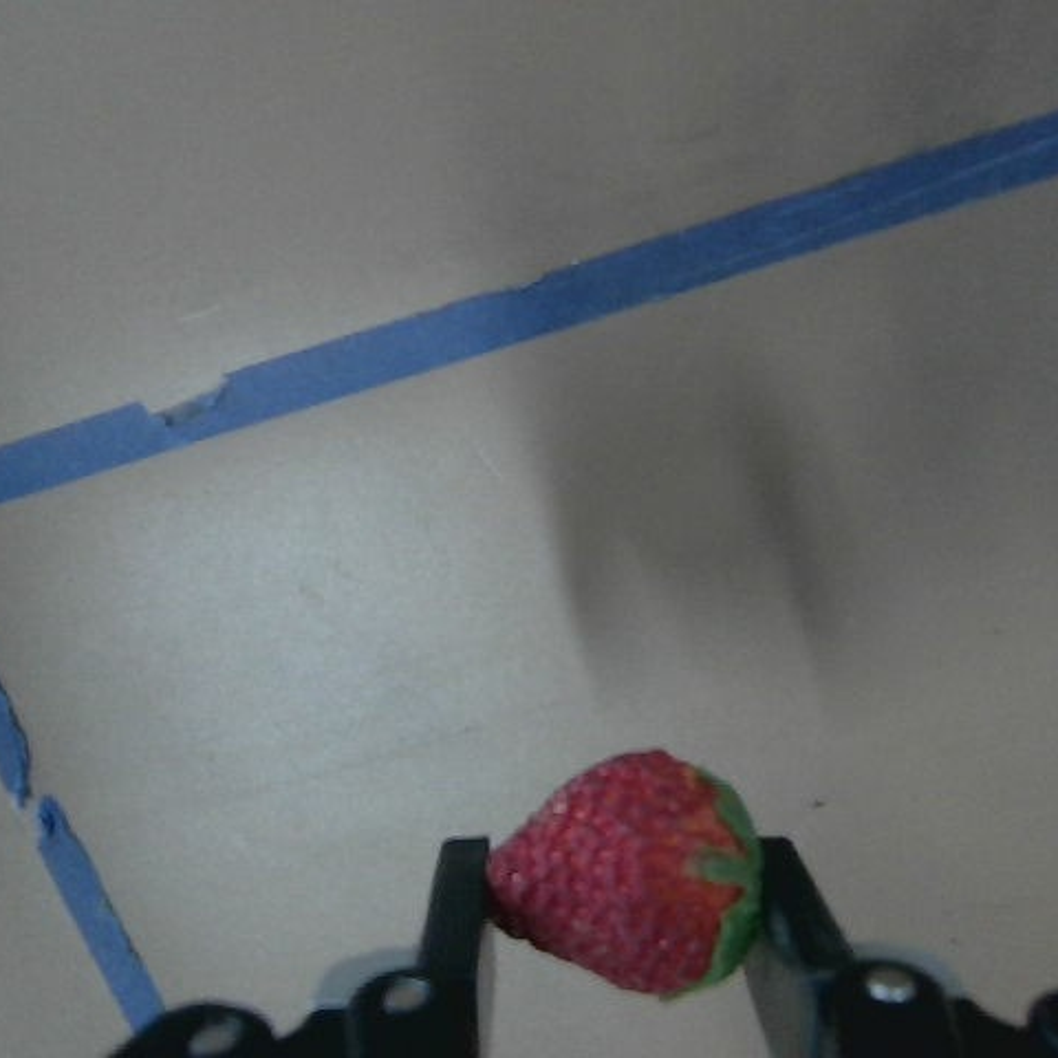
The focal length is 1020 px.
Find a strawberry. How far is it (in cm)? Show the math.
Location: (631, 880)
Endpoints: (533, 817), (756, 922)
Span in the image = √((756 - 533)² + (922 - 817)²) = 246 px
Real span ≈ 3.2 cm
Distance = focal length · real span / span in the image = 1020 · 3.2 / 246 = 13.3 cm
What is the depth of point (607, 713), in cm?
20.0
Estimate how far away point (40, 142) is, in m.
0.17
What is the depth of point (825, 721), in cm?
19.9
